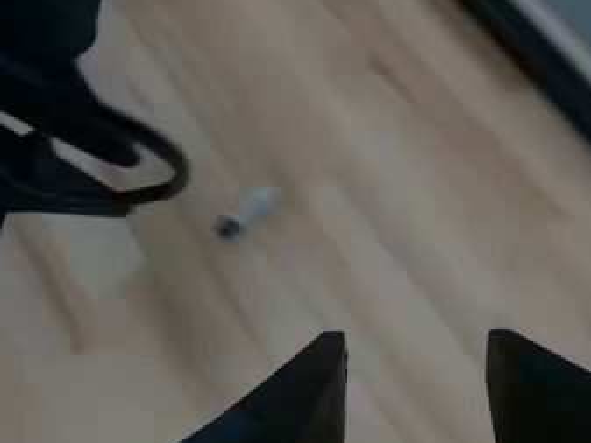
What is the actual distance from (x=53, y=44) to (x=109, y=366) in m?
0.187

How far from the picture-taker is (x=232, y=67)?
377 millimetres

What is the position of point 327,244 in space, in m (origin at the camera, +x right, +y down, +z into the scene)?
(0.019, 0.013, 0.327)

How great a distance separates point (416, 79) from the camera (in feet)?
1.138

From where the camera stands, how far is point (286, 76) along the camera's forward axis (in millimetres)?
366

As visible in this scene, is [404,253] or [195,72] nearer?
[404,253]

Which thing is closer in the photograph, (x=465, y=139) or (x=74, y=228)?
(x=465, y=139)

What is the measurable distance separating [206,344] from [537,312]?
0.599ft

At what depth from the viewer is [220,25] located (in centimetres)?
38.9

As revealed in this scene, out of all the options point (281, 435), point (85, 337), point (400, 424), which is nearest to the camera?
point (281, 435)

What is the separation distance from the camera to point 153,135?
0.322 meters

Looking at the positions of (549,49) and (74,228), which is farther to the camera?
(74,228)

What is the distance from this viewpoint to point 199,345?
0.324 m

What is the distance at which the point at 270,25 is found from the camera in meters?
0.380

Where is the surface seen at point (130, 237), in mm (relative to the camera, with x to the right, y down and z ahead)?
(-98, 10, 355)

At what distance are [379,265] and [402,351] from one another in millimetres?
49

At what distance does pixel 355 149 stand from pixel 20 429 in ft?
0.818

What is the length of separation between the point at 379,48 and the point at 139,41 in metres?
0.161

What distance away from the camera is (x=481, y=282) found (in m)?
0.301

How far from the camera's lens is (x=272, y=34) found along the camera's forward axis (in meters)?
0.378

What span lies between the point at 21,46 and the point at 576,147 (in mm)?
274

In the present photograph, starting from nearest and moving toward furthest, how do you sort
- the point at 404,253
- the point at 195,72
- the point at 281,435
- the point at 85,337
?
the point at 281,435
the point at 404,253
the point at 85,337
the point at 195,72

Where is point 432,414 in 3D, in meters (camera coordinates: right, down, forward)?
(0.071, 0.100, 0.286)
